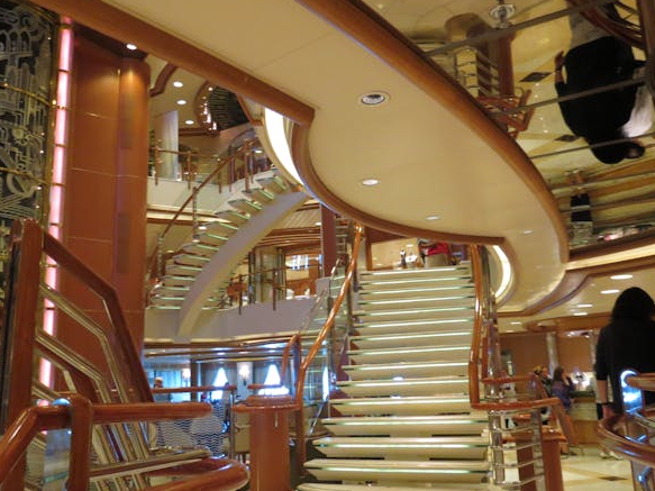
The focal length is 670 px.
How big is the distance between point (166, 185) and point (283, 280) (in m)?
3.85

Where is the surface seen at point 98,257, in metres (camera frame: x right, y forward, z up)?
(-2.82, 8.20, -0.15)

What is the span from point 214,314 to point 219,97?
8477 millimetres

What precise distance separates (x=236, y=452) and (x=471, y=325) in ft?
10.6

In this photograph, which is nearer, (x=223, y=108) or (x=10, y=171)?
(x=10, y=171)

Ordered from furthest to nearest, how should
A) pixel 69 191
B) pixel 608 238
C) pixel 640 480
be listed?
pixel 608 238, pixel 69 191, pixel 640 480

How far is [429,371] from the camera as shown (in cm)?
743

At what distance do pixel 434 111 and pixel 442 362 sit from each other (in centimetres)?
444

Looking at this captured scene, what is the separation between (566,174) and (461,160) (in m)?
8.09

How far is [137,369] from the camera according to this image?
7.89 feet

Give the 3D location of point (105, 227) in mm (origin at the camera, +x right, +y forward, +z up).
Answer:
(-2781, 8334, 225)

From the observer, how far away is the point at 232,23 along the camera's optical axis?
2.82m

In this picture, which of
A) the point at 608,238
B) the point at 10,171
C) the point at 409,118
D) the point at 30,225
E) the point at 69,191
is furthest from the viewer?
the point at 608,238

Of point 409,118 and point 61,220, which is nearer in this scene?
point 409,118

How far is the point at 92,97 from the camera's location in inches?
335

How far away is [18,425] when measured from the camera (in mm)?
1192

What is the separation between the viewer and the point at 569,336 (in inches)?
796

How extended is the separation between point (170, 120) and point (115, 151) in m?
10.6

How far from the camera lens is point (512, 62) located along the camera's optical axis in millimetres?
8355

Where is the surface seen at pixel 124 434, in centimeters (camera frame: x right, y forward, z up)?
(-65, 213, -60)

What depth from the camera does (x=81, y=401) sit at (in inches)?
50.9

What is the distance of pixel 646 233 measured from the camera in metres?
8.95
